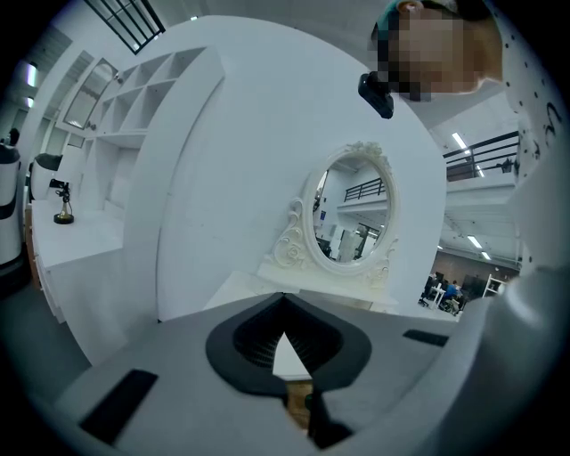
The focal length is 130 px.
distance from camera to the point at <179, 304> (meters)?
The camera is 0.657m from the point at <179, 304>.

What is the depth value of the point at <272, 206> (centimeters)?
I'd say 63.1cm.

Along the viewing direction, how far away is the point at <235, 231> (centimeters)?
It's 63.7cm away.

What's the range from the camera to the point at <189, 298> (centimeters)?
65.6cm.

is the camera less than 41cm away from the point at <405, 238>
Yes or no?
no

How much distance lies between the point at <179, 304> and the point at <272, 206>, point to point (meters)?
Best guess: 0.841m.

